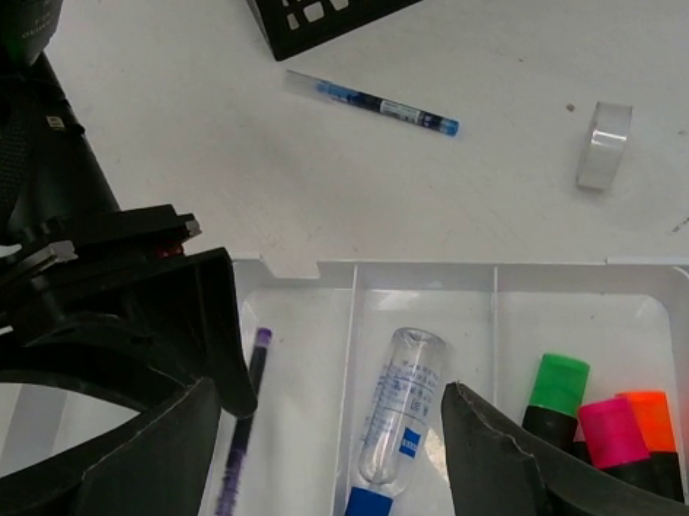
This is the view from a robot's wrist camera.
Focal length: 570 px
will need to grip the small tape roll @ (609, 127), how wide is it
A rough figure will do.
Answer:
2 centimeters.
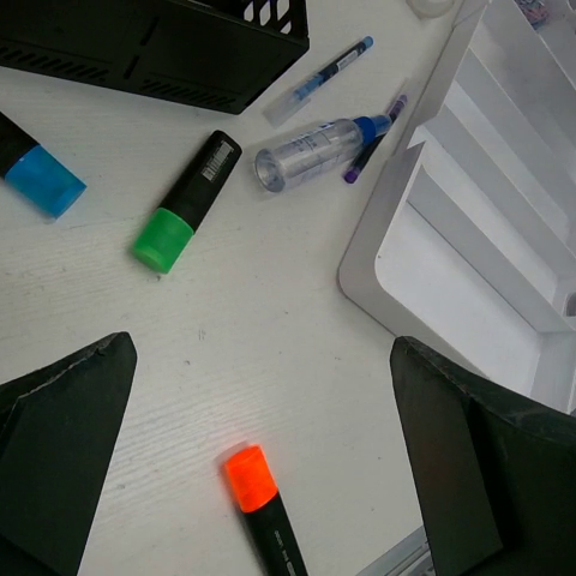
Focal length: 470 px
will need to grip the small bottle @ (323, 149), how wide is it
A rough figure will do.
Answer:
3 centimeters.
